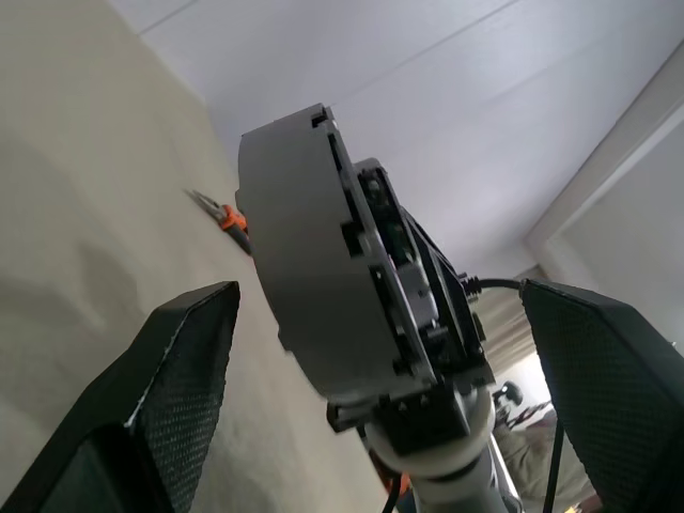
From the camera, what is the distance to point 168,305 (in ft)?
0.262

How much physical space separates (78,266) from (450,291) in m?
0.196

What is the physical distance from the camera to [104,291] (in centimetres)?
23.4

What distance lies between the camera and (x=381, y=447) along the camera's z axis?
0.178m

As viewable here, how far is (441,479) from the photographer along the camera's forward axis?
18.8 cm

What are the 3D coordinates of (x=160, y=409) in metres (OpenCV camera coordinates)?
(-0.027, 0.023, 0.062)

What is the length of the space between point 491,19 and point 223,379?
3.123ft

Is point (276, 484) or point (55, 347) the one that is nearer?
point (55, 347)

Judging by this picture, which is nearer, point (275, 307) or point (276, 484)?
point (275, 307)

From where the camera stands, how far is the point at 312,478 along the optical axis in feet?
1.233

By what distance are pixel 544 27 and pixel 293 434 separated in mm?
949

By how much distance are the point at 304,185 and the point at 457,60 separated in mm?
906

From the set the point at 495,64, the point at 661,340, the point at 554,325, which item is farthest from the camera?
the point at 495,64

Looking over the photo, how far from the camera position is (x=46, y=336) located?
0.589ft

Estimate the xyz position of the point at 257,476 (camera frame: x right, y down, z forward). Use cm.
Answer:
(-5.7, 15.3, 28.8)

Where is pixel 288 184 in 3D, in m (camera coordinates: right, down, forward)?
(-0.012, -0.017, 0.099)

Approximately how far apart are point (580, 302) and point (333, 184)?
57 mm

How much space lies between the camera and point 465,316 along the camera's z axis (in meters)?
0.153

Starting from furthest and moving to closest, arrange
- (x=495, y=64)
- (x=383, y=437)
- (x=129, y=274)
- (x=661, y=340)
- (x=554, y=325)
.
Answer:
(x=495, y=64) → (x=129, y=274) → (x=383, y=437) → (x=554, y=325) → (x=661, y=340)

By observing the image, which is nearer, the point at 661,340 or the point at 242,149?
the point at 661,340

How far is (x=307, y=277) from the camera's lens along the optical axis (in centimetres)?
9.2

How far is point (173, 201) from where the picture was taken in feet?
1.350

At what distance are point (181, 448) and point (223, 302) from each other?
1.14 inches
